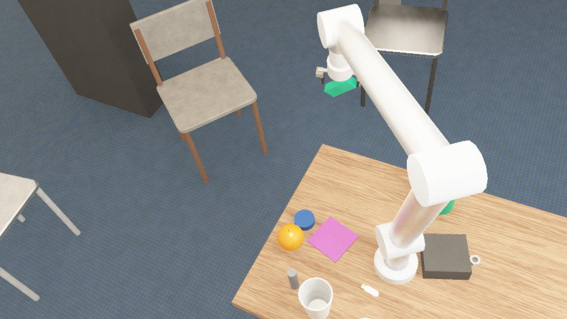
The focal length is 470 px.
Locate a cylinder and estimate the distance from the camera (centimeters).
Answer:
(304, 219), 138.1 centimeters

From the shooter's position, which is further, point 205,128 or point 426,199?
point 205,128

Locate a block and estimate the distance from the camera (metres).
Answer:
(340, 87), 1.394 metres

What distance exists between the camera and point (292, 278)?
3.981ft

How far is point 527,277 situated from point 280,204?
1.455m

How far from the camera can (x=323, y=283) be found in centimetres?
117.5

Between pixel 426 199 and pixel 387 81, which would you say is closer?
pixel 426 199

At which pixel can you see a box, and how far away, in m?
[445,257], 1.226 m

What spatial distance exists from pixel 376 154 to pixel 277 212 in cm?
66.4

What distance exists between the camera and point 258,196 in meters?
2.564

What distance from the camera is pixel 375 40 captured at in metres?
2.556

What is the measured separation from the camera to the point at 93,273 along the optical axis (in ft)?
7.846

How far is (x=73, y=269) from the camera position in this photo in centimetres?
241.7

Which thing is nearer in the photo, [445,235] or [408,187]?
[445,235]

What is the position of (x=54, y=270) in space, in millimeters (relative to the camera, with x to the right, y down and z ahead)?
(-1190, 578, 2428)

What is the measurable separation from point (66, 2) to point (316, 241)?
2.008 metres

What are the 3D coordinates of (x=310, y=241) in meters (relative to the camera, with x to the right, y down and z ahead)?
(0.078, 0.237, 1.353)

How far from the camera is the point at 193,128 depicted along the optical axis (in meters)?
2.326

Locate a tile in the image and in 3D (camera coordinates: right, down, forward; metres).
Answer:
(333, 239), at (0.143, 0.231, 1.348)

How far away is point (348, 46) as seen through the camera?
1038 millimetres

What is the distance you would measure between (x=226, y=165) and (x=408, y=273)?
65.49 inches
